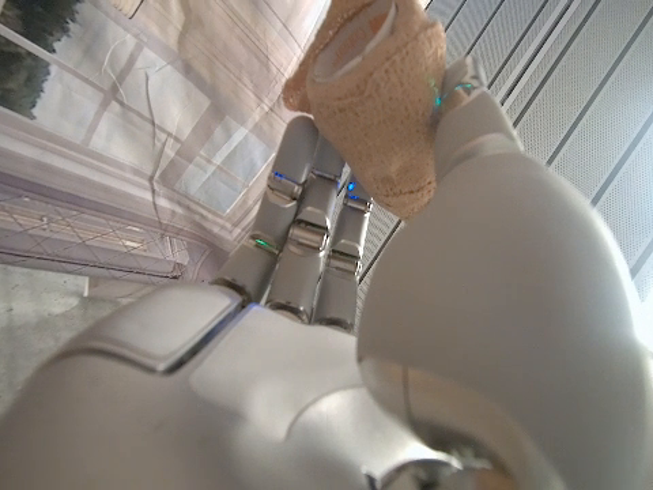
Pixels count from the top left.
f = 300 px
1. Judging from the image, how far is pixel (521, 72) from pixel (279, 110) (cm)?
124.8 cm or so.
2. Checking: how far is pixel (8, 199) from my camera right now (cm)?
Maybe 47.6 cm.
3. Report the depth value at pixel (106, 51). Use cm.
That's 46.0 cm.
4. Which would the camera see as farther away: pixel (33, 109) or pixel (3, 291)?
The farther one is pixel (3, 291).
